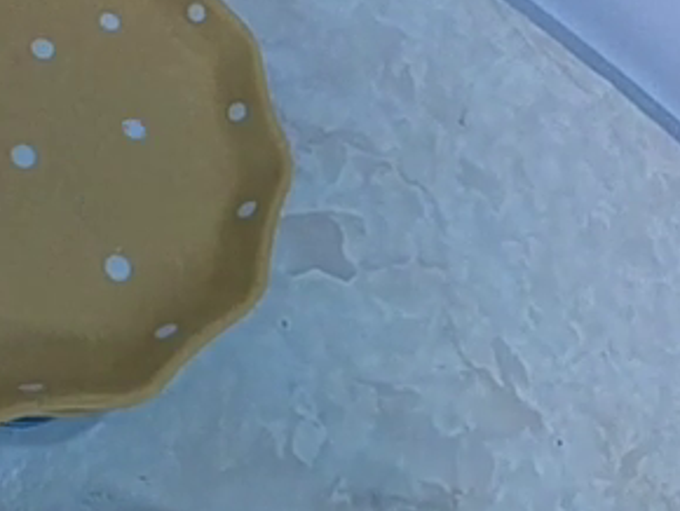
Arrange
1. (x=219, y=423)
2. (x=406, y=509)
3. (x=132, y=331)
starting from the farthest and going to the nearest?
(x=406, y=509)
(x=219, y=423)
(x=132, y=331)

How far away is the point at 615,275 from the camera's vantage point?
0.43 meters

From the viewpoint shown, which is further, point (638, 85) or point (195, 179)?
point (638, 85)

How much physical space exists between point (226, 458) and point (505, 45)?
268 mm

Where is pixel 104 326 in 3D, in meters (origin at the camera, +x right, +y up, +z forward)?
(-0.068, -0.020, 0.231)

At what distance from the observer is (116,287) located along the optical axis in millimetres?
237

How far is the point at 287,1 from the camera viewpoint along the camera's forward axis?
0.36 metres

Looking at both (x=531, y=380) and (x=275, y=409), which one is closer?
(x=275, y=409)

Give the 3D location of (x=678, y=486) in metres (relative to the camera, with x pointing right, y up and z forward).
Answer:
(0.192, -0.124, 0.426)

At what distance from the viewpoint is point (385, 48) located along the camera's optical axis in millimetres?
386

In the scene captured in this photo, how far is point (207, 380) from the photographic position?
0.30 metres

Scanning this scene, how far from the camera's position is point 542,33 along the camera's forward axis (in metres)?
0.46

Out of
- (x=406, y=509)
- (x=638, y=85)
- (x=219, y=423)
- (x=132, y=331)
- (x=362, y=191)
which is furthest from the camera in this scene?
(x=638, y=85)

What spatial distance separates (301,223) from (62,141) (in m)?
0.12

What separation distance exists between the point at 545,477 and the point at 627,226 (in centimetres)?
15.8

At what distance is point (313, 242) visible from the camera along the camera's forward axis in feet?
1.10

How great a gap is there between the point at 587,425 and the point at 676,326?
4.08 inches

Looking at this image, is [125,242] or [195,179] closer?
[125,242]

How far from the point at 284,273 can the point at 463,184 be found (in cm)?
11.0

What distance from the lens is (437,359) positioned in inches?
13.94

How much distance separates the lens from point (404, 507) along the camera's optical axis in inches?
12.86

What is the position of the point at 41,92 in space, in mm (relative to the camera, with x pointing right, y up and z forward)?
(-92, 53, 245)

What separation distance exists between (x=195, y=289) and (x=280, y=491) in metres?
0.09
